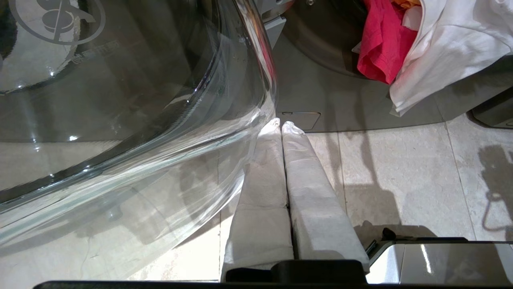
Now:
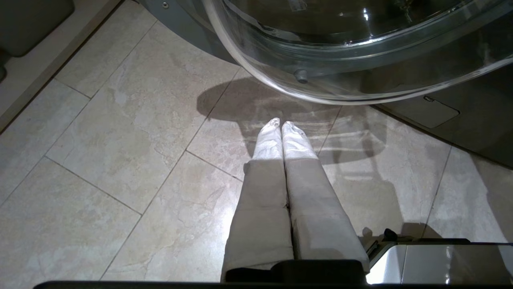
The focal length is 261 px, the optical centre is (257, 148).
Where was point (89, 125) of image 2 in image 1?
out of view
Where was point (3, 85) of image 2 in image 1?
out of view
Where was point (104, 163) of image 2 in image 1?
out of view
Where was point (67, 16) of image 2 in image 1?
out of view
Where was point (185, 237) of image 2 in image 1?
out of view
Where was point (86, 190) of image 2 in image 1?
out of view
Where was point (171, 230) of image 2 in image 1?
out of view
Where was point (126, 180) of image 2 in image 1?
out of view
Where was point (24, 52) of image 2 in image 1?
out of view
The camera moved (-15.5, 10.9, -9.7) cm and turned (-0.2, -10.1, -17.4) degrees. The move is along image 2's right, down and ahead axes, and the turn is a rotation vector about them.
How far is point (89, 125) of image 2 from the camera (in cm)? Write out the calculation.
Match in image 1: out of view, so can't triangulate
Depth ≈ 76.9 cm
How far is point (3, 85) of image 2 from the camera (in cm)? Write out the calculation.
Match in image 1: out of view, so can't triangulate
Depth ≈ 75.6 cm
